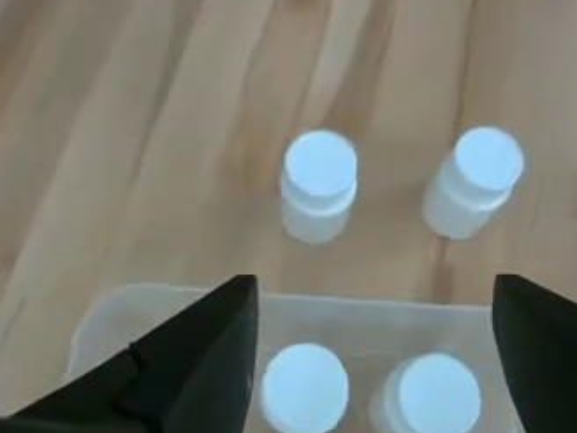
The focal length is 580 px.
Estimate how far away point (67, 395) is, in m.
0.062
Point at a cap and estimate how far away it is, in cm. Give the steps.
Position in the image: (305, 389)
Endpoints: (262, 391), (347, 391)
Size in pixels = 347 - 262 = 85 px
Physical size ≈ 3.5 cm
Depth = focal length × physical size / size in pixels = 580 × 3.5 / 85 = 23.9 cm
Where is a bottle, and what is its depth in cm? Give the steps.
Position in the image: (468, 192)
Endpoints: (444, 164), (502, 203)
Size in pixels = √((502 - 444)² + (203 - 164)²) = 70 px
Physical size ≈ 3.6 cm
Depth = focal length × physical size / size in pixels = 580 × 3.6 / 70 = 29.8 cm
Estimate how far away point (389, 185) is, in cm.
35.8
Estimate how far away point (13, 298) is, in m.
0.311
